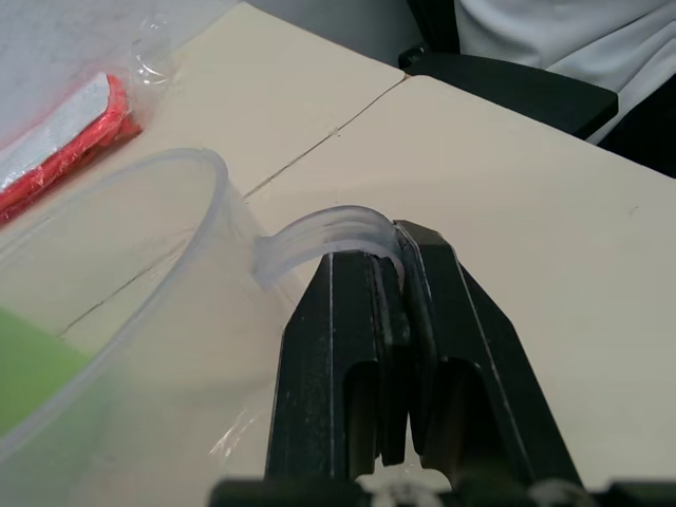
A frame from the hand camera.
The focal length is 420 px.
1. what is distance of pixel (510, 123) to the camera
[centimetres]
22.5
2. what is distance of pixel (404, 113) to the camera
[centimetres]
27.4
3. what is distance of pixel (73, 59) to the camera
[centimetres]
52.2
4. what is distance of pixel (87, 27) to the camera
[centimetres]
51.3
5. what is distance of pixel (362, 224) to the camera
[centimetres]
8.4
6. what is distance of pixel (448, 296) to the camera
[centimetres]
6.4
